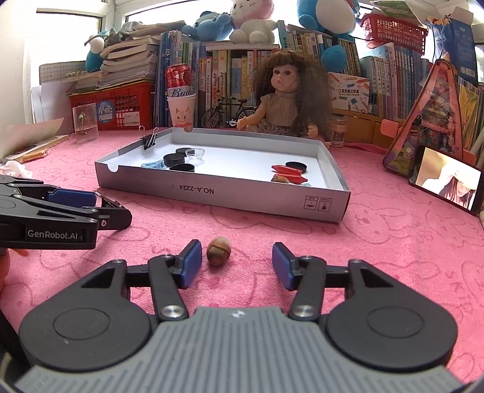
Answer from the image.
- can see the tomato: N
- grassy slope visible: N
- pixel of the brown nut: (218, 250)
